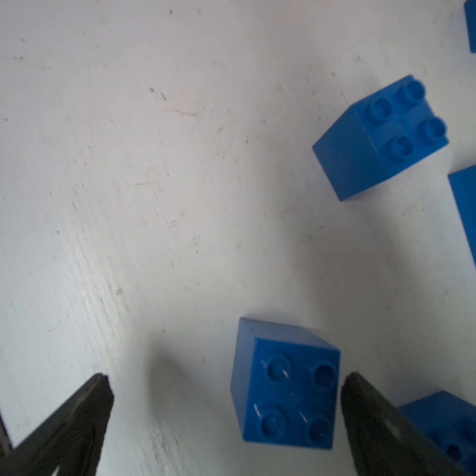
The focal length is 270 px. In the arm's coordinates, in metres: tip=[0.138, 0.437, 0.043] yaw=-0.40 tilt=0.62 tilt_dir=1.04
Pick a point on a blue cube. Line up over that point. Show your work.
Blue cube: at (286, 383)
Where the gripper would land: (222, 360)
Gap right in the picture ≈ 0.018 m
Gap up in the picture ≈ 0.003 m
Picture right, in the arm's axes = (cos(yaw), sin(yaw)) = (cos(-0.40), sin(-0.40)) = (0.921, -0.389)
Picture up, in the arm's axes = (-sin(yaw), cos(yaw)) = (0.389, 0.921)
Move = gap right × picture right + gap up × picture up = 0.018 × (0.921, -0.389) + 0.003 × (0.389, 0.921) = (0.018, -0.004) m
New position = tip + move = (0.138, 0.437) + (0.018, -0.004) = (0.156, 0.433) m
Distance to move = √(0.018² + (-0.004)²) = 0.018 m
Lined up already (within 0.02 m)? 0.018 < 0.02, so yes
